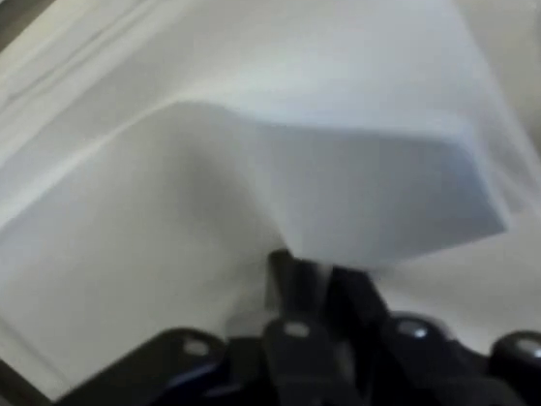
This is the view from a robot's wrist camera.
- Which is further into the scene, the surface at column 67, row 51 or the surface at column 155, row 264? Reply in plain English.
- Farther: the surface at column 155, row 264
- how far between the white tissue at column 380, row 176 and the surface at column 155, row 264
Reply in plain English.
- It's about 2.2 inches.
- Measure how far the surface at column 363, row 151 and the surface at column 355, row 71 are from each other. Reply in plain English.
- Approximately 0.7 inches.
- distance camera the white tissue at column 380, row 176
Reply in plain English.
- Around 6.2 inches.
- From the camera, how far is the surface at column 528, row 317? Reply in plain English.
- 7.6 inches.
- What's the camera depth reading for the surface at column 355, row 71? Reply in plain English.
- 5.7 inches from the camera.
